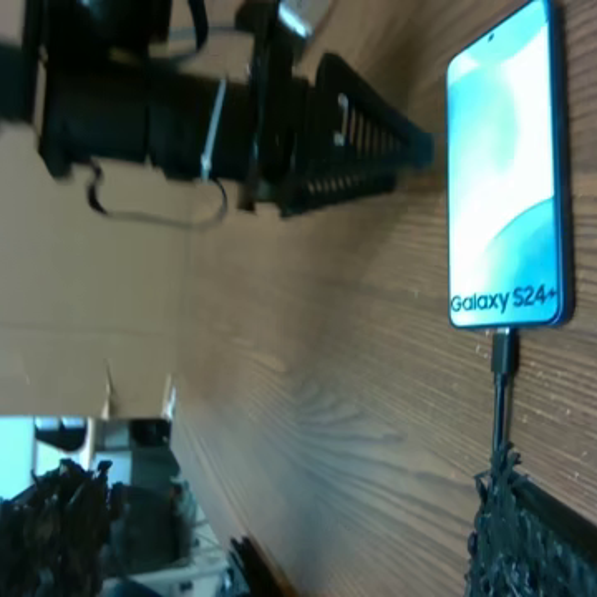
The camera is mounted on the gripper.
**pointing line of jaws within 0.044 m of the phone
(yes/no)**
No

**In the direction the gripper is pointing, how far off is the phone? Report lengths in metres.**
0.193 m more.

